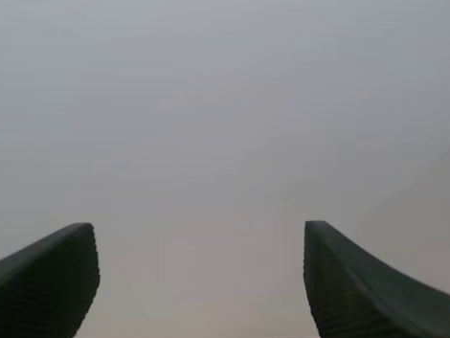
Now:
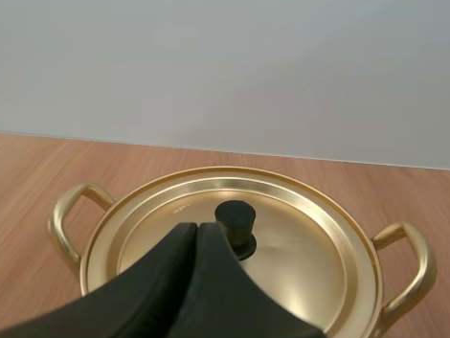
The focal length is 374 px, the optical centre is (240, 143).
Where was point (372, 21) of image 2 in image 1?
[378, 212]
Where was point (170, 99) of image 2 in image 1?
[213, 303]
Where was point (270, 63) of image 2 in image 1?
[296, 260]
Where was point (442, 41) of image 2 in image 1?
[446, 216]
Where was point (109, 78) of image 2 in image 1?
[158, 294]
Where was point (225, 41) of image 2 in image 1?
[253, 249]
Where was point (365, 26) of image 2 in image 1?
[373, 217]
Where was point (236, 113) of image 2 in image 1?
[274, 306]
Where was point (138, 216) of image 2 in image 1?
out of view
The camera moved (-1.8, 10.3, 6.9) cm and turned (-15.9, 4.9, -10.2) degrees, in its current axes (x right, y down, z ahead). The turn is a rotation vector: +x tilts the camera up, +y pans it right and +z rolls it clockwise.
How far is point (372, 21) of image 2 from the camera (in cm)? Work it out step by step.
Match in image 1: (378, 212)
Lens distortion: small
Corrected for the turn = (378, 212) rotated by (15.9, -4.9, 10.2) degrees = (336, 127)
Shift in y = 127 - 21 = 106 px
Pixels from centre = 127 - 143 = -16 px
Depth = (focal length * move down - pixels from centre * move ahead) / shift = (374 * 10.3 - (-16) * 6.9) / 106 = (3852.2 - (-110.4)) / 106 = 3962.6 / 106 = 37.4 cm
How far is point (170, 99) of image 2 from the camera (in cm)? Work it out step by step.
Match in image 1: (213, 303)
Lens distortion: small
Corrected for the turn = (213, 303) rotated by (15.9, -4.9, 10.2) degrees = (166, 183)
Shift in y = 183 - 99 = 84 px
Pixels from centre = 183 - 143 = 40 px
Depth = (focal length * move down - pixels from centre * move ahead) / shift = (374 * 10.3 - 40 * 6.9) / 84 = (3852.2 - 276) / 84 = 3576.2 / 84 = 42.6 cm
